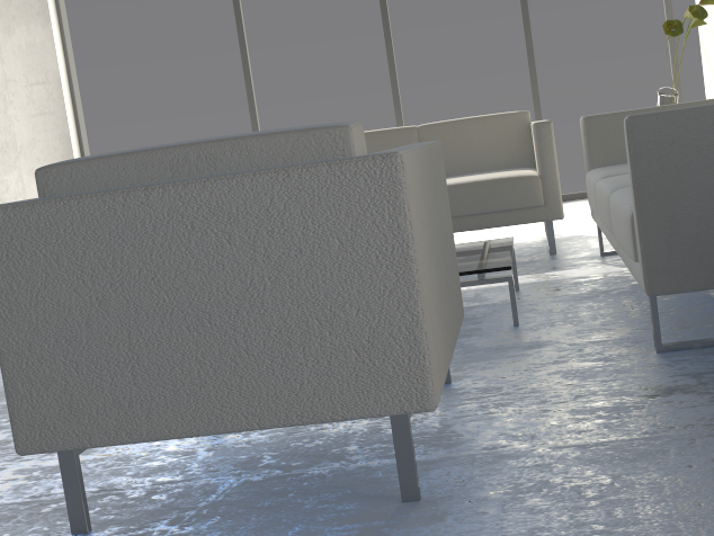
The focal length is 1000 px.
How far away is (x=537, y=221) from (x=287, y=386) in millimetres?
2844

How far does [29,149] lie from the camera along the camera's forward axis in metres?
7.23

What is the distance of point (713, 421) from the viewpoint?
6.15 feet

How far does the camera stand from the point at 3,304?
1.77 m

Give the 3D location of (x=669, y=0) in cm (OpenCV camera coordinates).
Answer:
(210, -180, 651)

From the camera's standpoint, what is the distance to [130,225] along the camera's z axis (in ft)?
5.62

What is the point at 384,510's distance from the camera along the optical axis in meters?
1.70

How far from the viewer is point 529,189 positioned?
171 inches

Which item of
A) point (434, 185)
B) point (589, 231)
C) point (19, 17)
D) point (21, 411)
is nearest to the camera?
point (21, 411)

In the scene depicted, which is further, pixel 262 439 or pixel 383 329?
pixel 262 439

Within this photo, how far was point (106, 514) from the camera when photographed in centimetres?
191

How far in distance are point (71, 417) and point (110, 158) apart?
0.45 meters

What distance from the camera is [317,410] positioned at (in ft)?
5.60

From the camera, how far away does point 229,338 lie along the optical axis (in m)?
1.71

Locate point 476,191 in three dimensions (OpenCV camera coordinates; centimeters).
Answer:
(53, -34, 438)

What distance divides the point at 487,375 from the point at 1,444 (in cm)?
121

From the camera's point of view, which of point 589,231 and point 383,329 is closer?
point 383,329

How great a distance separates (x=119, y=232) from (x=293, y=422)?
434mm

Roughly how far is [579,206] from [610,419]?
4535mm

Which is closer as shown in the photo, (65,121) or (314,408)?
(314,408)

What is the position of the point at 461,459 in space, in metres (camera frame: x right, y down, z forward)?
(0.20, 0.36, 1.89)

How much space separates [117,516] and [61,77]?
5762 millimetres

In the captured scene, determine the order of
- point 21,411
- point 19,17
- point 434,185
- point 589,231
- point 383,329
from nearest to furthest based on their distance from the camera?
point 383,329
point 21,411
point 434,185
point 589,231
point 19,17
